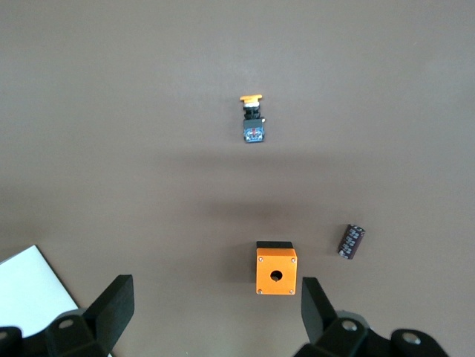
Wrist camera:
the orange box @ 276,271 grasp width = 7 centimeters
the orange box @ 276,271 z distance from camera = 54 centimeters
